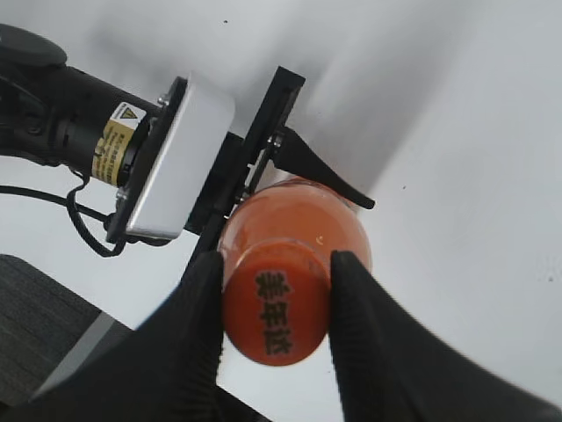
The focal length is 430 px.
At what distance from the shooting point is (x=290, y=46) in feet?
1.117

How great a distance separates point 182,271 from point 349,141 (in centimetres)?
17.7

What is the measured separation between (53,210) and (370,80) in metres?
0.288

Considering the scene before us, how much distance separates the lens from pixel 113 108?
0.814 ft

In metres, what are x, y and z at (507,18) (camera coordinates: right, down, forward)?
(0.164, -0.129, 0.318)

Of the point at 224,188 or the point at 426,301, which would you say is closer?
the point at 224,188

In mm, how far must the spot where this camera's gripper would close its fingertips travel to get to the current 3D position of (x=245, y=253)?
13

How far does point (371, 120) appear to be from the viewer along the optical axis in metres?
0.337

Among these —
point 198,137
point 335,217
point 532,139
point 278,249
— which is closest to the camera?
point 278,249

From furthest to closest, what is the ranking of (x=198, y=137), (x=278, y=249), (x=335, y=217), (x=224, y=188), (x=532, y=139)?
(x=532, y=139)
(x=224, y=188)
(x=198, y=137)
(x=335, y=217)
(x=278, y=249)

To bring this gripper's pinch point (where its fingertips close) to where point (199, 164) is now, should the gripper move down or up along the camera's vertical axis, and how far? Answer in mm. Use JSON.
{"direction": "up", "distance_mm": 39}

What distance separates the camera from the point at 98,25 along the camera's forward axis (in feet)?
1.177

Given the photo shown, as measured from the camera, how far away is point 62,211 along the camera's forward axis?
1.232 feet

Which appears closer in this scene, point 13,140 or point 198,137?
point 198,137

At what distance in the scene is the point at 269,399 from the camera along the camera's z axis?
0.369 m

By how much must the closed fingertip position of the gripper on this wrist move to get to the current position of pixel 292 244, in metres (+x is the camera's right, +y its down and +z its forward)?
(0.004, -0.011, 0.002)

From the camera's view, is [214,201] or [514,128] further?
[514,128]

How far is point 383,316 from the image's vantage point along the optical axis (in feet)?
0.276

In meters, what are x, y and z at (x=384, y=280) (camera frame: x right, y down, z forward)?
(0.081, 0.069, 0.348)

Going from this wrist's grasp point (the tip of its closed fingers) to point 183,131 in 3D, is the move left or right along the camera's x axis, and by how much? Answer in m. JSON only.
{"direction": "left", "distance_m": 0.041}

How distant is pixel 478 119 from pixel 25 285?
4.378ft

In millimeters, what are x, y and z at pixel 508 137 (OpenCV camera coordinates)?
(169, -43, 325)

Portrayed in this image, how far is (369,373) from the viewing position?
74 mm

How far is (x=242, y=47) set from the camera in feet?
1.133

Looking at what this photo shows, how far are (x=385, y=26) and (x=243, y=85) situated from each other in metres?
0.118

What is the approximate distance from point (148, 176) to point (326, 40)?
0.685 feet

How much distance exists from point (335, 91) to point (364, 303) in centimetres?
27.2
